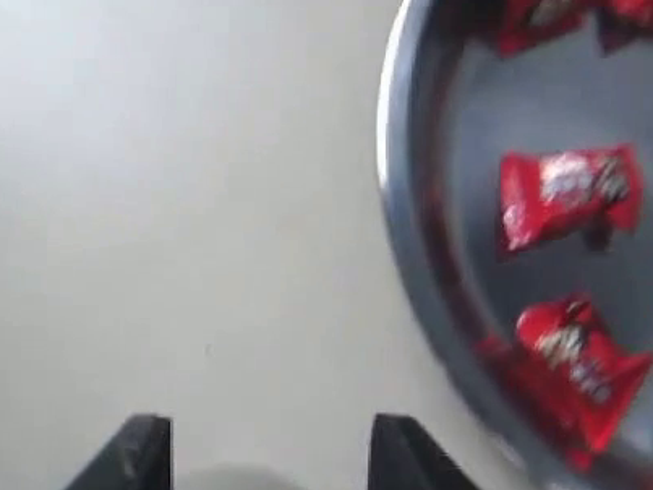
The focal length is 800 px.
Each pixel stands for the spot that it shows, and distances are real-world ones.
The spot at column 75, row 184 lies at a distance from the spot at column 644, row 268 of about 0.182 meters.
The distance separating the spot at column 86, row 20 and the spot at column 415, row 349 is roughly 0.155 meters.
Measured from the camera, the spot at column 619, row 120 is 0.260 meters away.
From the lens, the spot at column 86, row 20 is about 0.269 meters away.
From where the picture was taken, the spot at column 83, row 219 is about 0.258 meters away.
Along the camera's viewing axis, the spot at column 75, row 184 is 0.260 meters out.
